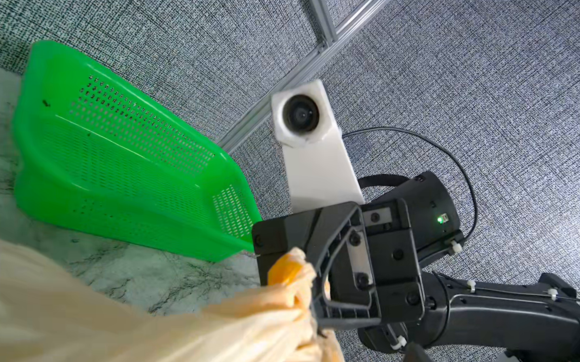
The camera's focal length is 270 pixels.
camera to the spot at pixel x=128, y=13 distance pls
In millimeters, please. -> 502
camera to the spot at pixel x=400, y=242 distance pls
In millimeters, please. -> 154
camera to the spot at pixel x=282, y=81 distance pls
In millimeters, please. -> 840
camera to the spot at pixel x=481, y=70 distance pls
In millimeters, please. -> 667
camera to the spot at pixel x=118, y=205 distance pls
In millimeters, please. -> 310
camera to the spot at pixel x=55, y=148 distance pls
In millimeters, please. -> 393
